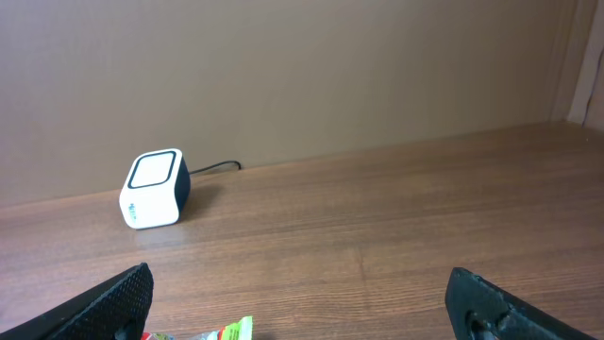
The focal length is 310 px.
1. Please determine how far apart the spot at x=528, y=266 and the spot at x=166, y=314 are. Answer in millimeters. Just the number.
375
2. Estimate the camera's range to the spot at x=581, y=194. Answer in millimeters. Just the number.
386
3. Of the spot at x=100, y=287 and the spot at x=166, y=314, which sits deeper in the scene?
spot at x=166, y=314
